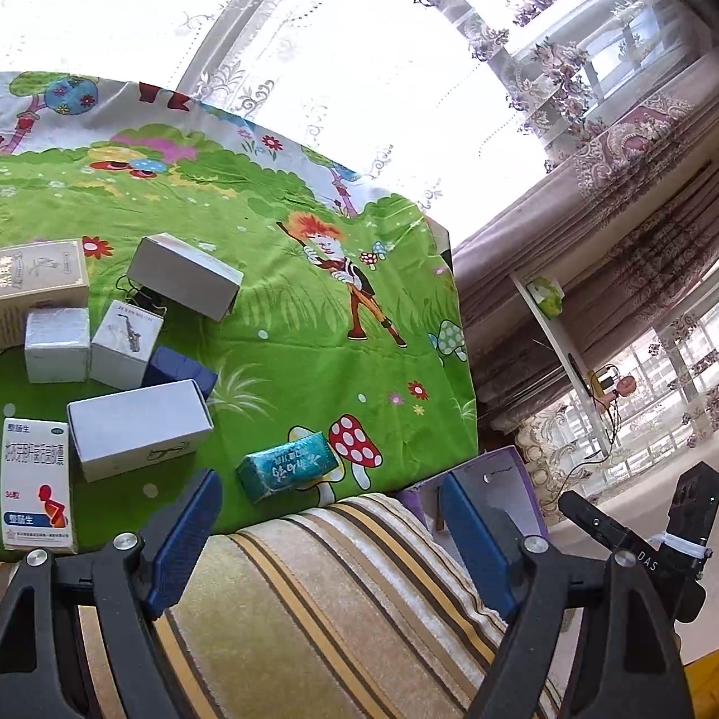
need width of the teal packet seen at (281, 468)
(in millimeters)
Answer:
32
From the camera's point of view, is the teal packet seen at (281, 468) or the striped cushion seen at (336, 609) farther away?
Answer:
teal packet
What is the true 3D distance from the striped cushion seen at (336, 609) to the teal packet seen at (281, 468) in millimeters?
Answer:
104
